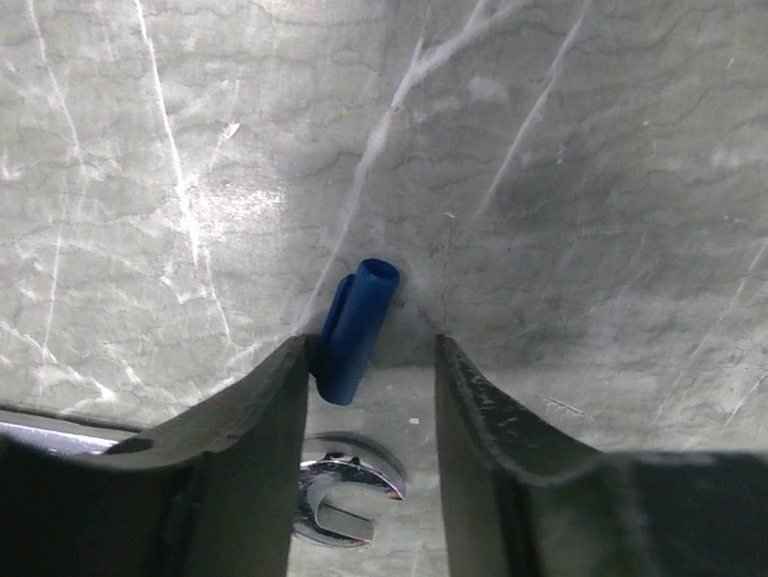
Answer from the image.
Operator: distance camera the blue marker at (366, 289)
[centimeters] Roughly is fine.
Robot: around 14 centimeters
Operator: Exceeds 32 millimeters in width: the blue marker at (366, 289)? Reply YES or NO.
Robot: NO
